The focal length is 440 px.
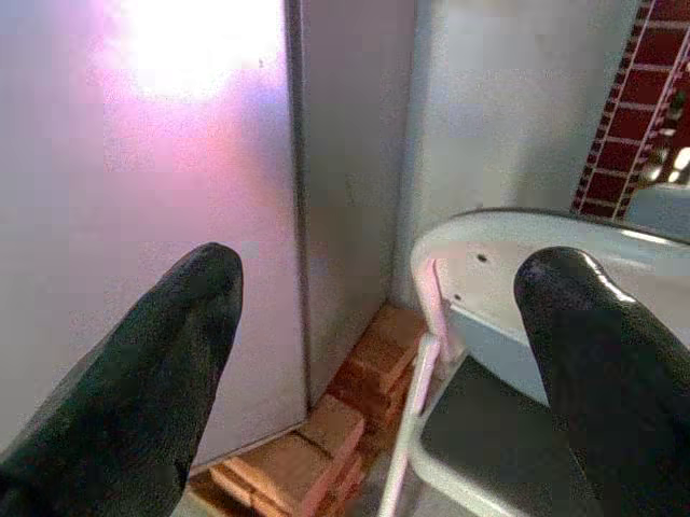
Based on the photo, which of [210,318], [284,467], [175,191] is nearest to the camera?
[210,318]

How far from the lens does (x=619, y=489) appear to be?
68mm

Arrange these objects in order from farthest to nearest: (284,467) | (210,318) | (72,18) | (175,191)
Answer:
1. (284,467)
2. (175,191)
3. (72,18)
4. (210,318)

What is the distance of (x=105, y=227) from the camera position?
346mm

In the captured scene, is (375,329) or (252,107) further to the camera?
(375,329)

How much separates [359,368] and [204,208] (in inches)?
21.53

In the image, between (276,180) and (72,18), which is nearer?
(72,18)

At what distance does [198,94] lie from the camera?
1.228 ft

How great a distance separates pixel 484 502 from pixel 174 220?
0.419 m

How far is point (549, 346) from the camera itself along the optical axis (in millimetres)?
86

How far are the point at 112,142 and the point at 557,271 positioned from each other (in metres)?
0.336

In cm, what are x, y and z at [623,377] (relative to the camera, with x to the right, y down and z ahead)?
(4.3, 1.9, 6.5)

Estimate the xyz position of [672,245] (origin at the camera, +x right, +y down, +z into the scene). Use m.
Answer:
(0.186, -0.004, 0.241)

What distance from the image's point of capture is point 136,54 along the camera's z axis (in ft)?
1.046

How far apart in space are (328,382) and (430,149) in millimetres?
485

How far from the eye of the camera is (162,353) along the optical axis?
0.065 m

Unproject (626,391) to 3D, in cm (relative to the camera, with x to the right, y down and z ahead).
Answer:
(4.3, 2.1, 6.5)

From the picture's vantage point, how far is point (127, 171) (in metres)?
0.346

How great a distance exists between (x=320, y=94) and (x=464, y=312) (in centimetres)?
29.6

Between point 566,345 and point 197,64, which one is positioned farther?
point 197,64

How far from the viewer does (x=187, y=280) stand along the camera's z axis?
80 mm

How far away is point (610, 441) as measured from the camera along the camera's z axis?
6.9cm
